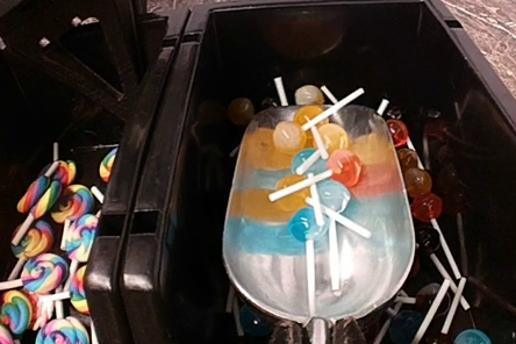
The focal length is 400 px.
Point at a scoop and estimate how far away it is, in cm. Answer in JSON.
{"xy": [285, 246], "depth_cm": 12.0}
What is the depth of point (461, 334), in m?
0.132
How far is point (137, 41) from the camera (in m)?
0.173
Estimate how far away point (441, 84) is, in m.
0.169
